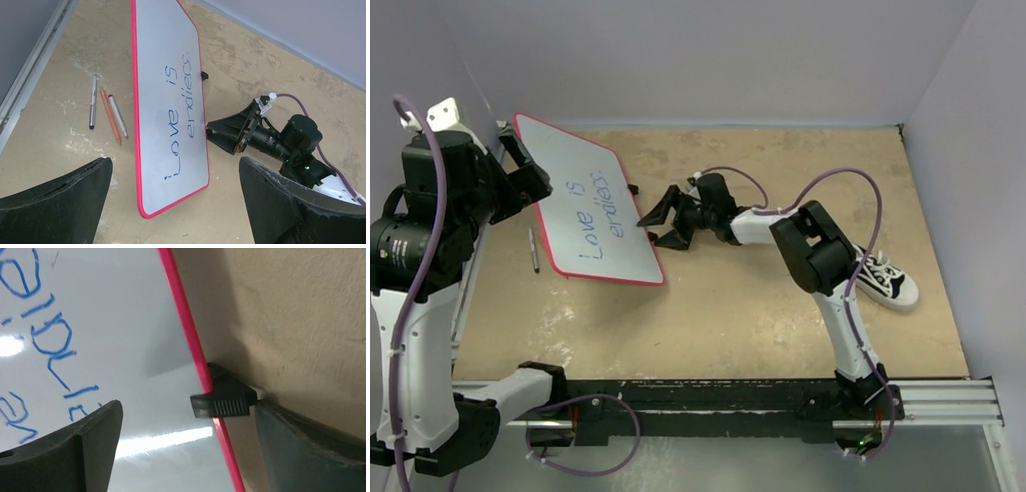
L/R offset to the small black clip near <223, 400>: 18 millimetres to the right
